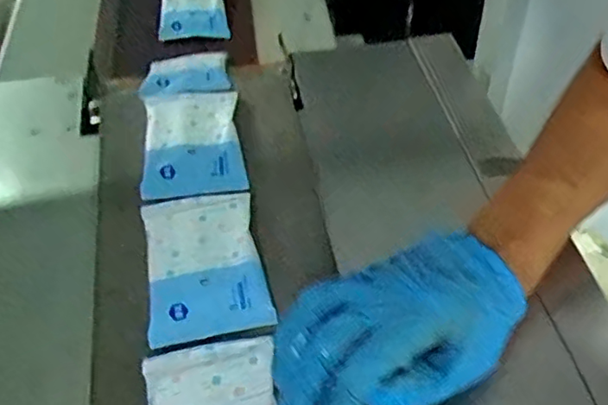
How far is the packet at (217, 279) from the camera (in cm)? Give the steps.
Edge pixels: (185, 198), (214, 337)
Physical size: about 11.0 cm
Size in pixels = sqrt((214 - 185)^2 + (337 - 198)^2) = 142 px
Focal length: about 580 px
Distance from the camera = focal length * physical size / size in pixels = 580 * 11.0 / 142 = 44.9 cm
